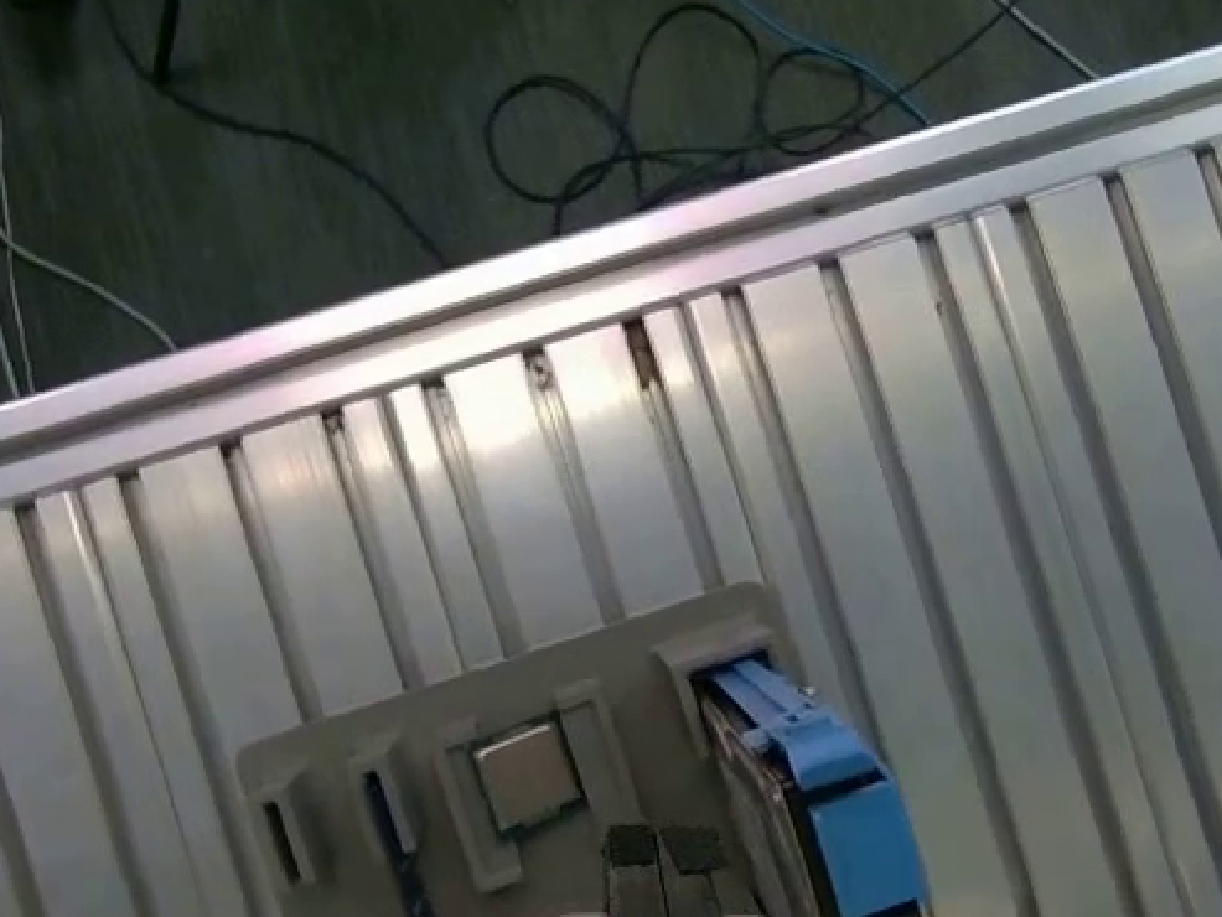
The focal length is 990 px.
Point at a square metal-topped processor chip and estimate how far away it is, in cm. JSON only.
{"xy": [529, 774], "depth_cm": 35.5}
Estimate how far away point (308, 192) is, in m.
1.211
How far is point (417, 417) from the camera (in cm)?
37.5
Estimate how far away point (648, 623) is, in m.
0.368
